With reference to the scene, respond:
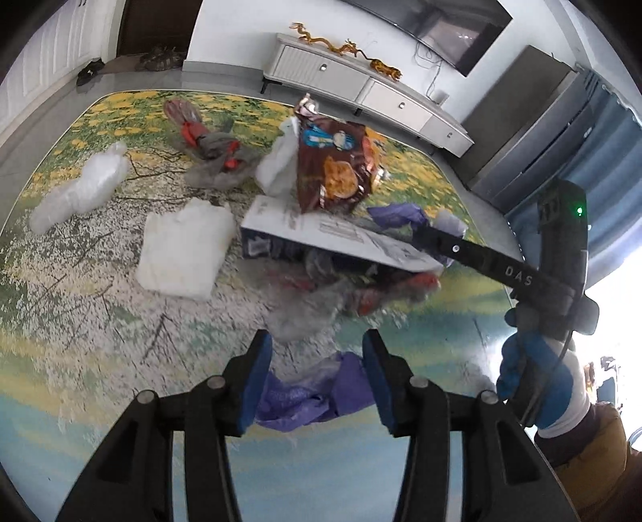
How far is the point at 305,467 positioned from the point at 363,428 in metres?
0.044

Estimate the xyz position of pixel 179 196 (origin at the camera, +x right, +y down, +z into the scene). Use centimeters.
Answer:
(-10.3, -5.6, 15.8)

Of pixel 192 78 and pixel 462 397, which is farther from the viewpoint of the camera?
pixel 192 78

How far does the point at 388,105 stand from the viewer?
140.6 cm

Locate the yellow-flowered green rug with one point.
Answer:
(100, 121)

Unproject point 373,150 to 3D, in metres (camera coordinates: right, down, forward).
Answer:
(0.043, -0.092, 0.169)

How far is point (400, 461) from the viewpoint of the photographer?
124 mm

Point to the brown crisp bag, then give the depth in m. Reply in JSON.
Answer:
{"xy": [333, 169], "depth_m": 0.153}

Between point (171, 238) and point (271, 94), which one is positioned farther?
point (271, 94)

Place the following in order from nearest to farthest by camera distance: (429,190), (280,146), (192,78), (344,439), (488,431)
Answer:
(488,431), (344,439), (280,146), (429,190), (192,78)

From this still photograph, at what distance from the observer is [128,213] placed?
0.438 ft

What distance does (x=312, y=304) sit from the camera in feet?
0.479

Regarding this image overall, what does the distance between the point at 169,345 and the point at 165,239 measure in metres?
0.064

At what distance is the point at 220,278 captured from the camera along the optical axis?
14.4 centimetres

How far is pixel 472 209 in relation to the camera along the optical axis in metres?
1.684

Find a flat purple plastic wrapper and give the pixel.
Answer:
[313,392]

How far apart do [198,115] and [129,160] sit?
77mm

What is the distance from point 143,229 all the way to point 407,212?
7.89 inches

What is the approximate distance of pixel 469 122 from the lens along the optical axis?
1725 millimetres

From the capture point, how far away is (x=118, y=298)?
0.108 meters

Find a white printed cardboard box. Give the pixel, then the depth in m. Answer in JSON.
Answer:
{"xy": [333, 237], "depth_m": 0.143}
